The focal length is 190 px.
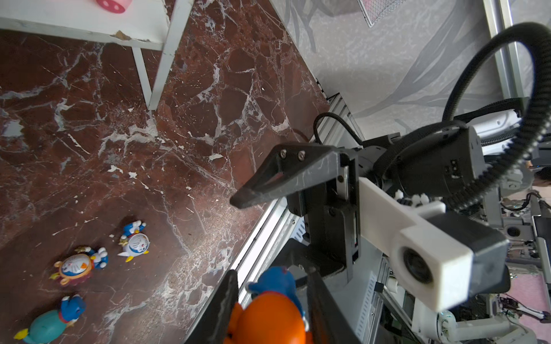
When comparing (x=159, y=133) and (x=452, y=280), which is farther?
(x=159, y=133)

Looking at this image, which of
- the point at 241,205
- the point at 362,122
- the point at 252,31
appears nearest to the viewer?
the point at 241,205

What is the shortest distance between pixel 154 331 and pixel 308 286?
328 millimetres

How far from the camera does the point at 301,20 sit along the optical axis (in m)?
0.58

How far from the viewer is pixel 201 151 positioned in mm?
358

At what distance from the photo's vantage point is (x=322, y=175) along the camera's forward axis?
0.14 m

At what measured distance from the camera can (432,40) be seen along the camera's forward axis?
1.512 ft

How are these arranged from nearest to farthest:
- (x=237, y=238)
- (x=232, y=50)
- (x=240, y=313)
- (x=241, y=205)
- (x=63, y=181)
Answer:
1. (x=240, y=313)
2. (x=241, y=205)
3. (x=63, y=181)
4. (x=237, y=238)
5. (x=232, y=50)

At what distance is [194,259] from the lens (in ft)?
1.08

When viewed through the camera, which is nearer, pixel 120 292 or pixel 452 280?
pixel 452 280

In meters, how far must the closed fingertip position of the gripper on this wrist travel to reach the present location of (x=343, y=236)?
0.09

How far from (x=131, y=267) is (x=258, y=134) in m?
0.32

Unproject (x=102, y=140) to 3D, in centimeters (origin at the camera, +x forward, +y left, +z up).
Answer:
(27.5, 24.6, 4.1)

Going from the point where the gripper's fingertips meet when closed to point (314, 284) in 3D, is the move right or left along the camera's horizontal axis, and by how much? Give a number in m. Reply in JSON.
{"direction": "right", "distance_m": 0.017}

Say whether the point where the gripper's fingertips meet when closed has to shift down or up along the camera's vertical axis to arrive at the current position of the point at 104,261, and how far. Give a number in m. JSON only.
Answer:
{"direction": "down", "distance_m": 0.058}

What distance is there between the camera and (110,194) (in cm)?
27.4

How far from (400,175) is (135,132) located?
362 mm

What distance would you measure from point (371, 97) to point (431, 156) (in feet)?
1.75

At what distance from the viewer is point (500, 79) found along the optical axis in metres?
0.42

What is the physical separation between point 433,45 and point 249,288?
64.0 centimetres

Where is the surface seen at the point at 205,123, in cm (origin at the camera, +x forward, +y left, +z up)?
(36.9, 13.3, 8.4)

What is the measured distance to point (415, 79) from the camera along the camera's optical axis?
530 mm

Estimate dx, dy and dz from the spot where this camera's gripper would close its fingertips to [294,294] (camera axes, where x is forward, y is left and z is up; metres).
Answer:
(-0.003, -0.010, -0.004)

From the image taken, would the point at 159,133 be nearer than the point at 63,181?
No

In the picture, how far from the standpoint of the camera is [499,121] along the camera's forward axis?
287 mm

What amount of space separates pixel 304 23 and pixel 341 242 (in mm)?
630

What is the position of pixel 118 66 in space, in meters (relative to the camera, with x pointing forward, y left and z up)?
(0.297, 0.240, 0.152)
